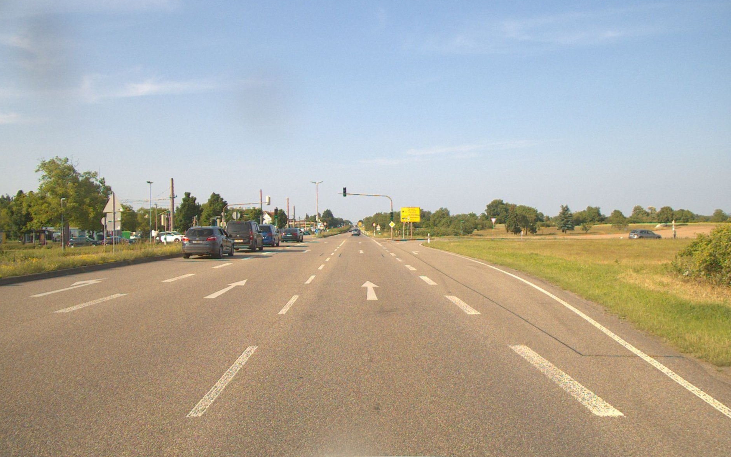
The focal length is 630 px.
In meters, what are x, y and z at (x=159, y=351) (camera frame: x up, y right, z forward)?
(-1.41, -2.49, 7.62)

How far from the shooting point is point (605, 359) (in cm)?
737

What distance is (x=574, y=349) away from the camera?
7921mm

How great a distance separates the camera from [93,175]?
2480 inches

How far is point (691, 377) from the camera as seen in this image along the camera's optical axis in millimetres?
6525

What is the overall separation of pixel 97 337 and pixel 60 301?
4396mm

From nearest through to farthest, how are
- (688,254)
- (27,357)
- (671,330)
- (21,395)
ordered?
(21,395), (27,357), (671,330), (688,254)

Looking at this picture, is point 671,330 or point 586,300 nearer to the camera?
point 671,330

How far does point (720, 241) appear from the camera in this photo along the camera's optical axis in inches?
606

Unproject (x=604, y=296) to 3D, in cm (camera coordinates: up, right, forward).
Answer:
(-142, 523, 1372)

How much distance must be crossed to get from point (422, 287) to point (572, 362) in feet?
29.0

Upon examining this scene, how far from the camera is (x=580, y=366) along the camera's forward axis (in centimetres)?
699

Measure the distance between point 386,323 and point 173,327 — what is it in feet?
10.6

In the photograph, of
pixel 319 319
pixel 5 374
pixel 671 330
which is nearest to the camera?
pixel 5 374

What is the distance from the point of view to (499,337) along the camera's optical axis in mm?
8613

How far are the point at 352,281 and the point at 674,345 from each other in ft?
33.4

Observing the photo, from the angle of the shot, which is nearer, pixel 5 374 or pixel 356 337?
pixel 5 374

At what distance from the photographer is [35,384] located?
6.00 m

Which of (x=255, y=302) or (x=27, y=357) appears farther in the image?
(x=255, y=302)

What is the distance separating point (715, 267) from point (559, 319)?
8.90m

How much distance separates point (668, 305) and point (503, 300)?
3097 millimetres

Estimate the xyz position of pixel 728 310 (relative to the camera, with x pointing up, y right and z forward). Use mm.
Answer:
(-1297, 6032, 10385)

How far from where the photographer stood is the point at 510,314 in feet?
35.7
